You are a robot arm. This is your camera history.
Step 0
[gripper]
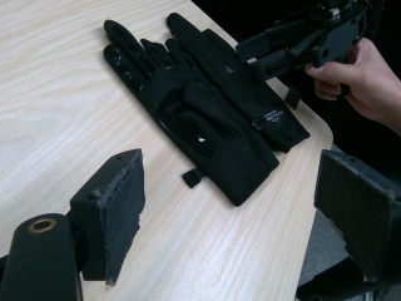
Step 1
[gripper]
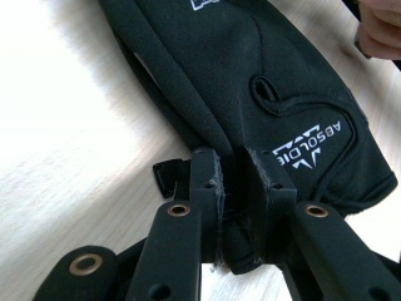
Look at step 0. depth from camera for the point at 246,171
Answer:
246 millimeters
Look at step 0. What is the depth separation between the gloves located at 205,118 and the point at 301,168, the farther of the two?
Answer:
51 millimeters
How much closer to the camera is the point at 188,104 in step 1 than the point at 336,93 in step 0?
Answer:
240 millimeters
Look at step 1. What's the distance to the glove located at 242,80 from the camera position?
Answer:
104 millimeters
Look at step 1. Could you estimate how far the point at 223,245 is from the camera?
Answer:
92 millimeters
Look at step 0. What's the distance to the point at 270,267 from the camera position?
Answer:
225 millimeters
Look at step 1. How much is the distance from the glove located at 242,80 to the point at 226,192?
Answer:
43 millimeters
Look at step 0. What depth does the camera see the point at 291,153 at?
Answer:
318 millimeters
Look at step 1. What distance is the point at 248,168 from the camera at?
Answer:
90 millimeters
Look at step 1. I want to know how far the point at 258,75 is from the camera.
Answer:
107 millimeters
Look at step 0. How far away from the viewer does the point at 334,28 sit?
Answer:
262 millimeters
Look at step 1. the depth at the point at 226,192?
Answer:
95 millimeters
